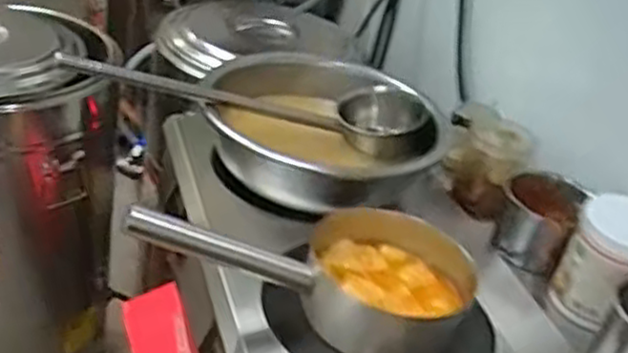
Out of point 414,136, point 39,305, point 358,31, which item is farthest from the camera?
point 358,31

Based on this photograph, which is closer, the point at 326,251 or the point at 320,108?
the point at 326,251

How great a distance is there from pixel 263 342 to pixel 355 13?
3.865ft

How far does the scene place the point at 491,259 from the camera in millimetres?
1161

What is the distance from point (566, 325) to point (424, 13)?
2.683 ft

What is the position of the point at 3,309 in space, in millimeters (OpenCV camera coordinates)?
(-631, 272, 1478)

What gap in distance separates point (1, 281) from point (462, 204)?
2.926 feet

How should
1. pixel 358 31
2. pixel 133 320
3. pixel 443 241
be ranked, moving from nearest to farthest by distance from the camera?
pixel 443 241 < pixel 133 320 < pixel 358 31

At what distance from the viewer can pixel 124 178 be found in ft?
5.998

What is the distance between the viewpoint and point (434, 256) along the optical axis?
40.32 inches

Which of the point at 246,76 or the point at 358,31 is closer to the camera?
the point at 246,76

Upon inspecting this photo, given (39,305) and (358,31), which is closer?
(39,305)

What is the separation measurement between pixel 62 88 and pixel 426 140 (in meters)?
0.620

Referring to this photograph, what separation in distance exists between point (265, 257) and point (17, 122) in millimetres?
577

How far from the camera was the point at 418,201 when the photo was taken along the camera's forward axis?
131.6cm

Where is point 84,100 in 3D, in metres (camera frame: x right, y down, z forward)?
(-0.406, -0.134, 1.294)

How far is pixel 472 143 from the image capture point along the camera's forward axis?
121.8 centimetres

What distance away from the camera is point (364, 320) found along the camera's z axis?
3.002ft

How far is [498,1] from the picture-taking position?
156.4 centimetres

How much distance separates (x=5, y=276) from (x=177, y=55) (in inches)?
22.47

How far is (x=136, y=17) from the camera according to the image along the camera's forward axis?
2.714 m

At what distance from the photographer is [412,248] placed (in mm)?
1033

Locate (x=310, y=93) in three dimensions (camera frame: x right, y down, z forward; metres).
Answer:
(-0.007, -0.143, 1.293)
